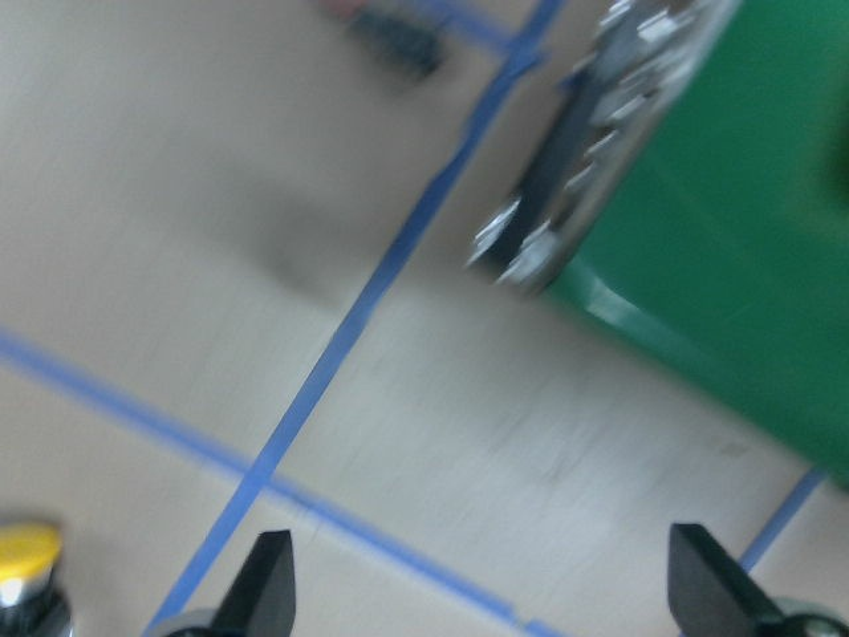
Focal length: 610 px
<question>In the end effector frame, what up/down move lines me up with the yellow button (inches)? Answer in JSON. Use signs: + is down.</question>
<answer>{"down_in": 2.5}</answer>
<question>The yellow button is on the left or the right of the end effector? Answer in JSON.</question>
<answer>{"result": "left"}</answer>
<question>What's the remaining forward stroke to the yellow button (inches)? Answer in JSON.</question>
<answer>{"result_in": 4.7}</answer>
